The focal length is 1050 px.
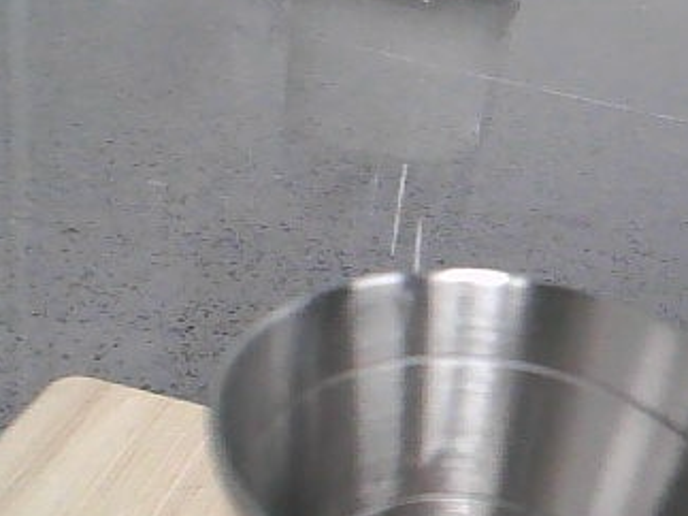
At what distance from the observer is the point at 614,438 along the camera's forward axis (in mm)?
124

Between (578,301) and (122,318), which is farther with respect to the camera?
(122,318)

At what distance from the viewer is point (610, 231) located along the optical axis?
531 mm

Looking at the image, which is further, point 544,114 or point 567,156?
point 544,114

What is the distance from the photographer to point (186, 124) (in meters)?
0.579

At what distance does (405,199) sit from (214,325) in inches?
6.24

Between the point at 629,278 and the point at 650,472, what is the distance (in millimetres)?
381

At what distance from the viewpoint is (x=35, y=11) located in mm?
709

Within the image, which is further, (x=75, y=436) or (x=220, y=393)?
(x=75, y=436)

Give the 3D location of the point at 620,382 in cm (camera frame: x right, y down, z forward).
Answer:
(3.3, 1.5, 12.3)

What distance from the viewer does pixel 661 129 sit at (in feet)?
2.259

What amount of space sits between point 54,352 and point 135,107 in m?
0.238

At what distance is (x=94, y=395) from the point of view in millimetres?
333

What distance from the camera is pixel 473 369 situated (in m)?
0.129

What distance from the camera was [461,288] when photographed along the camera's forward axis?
125 mm

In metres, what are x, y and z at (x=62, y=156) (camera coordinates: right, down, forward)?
(-0.132, -0.048, 0.523)

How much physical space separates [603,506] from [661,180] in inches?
20.12

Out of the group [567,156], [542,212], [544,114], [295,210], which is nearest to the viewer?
[295,210]

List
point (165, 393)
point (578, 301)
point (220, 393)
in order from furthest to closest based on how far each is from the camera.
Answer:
point (165, 393) → point (578, 301) → point (220, 393)

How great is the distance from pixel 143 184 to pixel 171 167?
25 millimetres

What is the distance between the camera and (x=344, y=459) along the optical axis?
127 mm

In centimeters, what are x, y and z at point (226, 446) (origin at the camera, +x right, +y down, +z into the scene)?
(-1.1, 1.8, 10.0)
